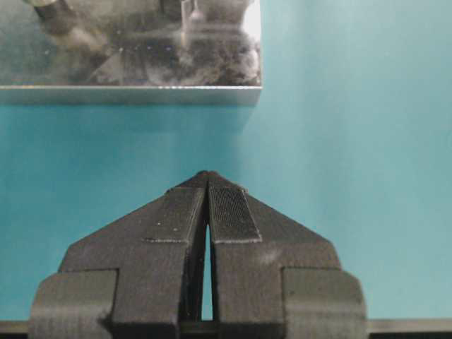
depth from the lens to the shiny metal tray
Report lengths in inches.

approximately 9.3 in

